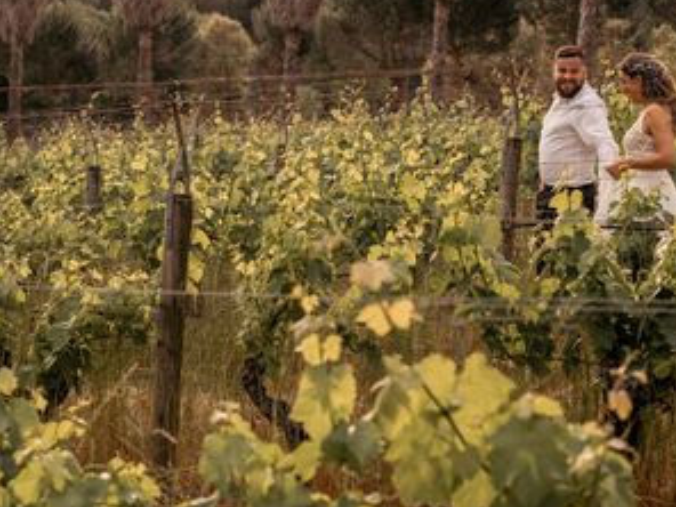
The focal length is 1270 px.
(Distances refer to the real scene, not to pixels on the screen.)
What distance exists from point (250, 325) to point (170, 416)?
2.91 ft

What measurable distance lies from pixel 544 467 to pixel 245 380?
3897 millimetres

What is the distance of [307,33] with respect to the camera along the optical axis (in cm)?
4664

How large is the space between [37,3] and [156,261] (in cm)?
2559

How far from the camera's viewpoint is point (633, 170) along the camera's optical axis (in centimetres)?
646

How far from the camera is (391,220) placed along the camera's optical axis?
30.4 ft

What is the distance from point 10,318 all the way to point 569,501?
213 inches

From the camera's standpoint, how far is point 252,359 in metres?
6.48

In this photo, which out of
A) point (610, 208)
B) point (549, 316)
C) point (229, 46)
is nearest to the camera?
point (549, 316)

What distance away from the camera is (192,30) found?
44307 millimetres

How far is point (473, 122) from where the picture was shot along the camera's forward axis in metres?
17.1

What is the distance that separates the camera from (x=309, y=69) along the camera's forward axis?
45.7 m

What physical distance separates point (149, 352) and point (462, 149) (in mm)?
6995

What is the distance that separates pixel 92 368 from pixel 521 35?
121 feet

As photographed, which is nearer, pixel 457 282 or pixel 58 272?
pixel 457 282

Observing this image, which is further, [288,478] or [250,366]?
[250,366]

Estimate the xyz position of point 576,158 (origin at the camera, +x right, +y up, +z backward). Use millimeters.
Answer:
(1427, 568, -7570)

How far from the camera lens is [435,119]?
17529 millimetres

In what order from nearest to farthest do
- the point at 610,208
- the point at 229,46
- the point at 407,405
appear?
the point at 407,405 < the point at 610,208 < the point at 229,46

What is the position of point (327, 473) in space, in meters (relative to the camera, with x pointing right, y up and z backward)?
(-0.04, -0.93, -5.48)

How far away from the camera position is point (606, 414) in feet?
15.4

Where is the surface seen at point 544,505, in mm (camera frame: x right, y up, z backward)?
(418, -508, -2618)

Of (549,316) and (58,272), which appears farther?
(58,272)
